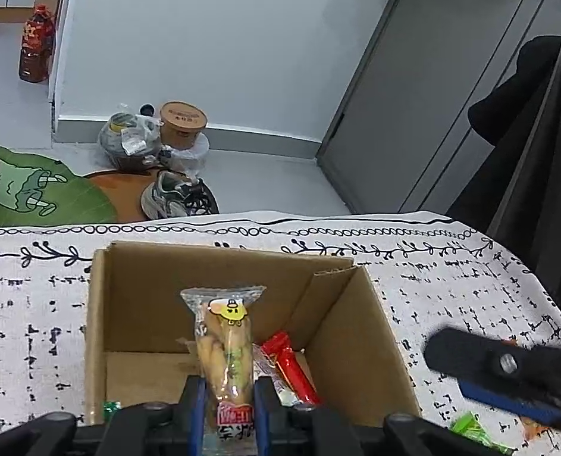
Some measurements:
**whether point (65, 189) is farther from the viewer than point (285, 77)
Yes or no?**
no

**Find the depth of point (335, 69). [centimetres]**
about 142.0 centimetres

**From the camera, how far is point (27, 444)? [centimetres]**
about 7.2 centimetres

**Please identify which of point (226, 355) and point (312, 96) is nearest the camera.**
point (226, 355)

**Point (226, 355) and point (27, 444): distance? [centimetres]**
about 8.0 centimetres

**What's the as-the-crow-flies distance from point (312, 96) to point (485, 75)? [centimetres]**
about 62.0 centimetres

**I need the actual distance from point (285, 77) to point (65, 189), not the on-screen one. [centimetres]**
about 76.8 centimetres

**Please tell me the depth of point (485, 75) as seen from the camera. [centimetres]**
about 102.3 centimetres

